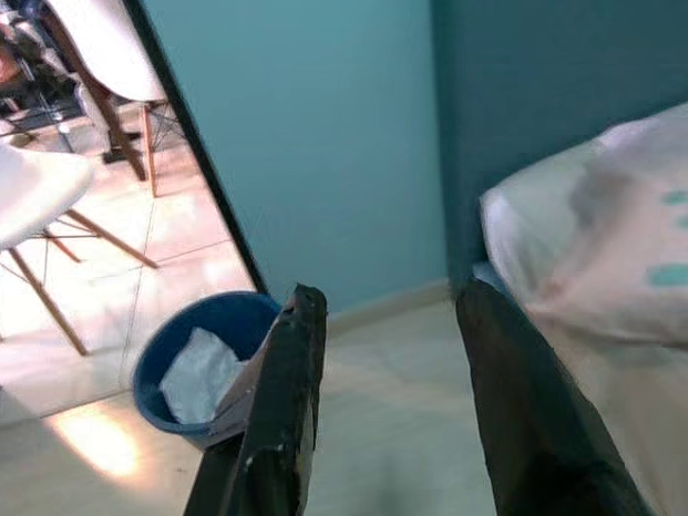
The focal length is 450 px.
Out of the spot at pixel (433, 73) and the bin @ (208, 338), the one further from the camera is the bin @ (208, 338).
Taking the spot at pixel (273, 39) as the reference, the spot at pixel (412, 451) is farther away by 0.218 m.
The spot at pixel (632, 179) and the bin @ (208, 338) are 0.759 m apart.
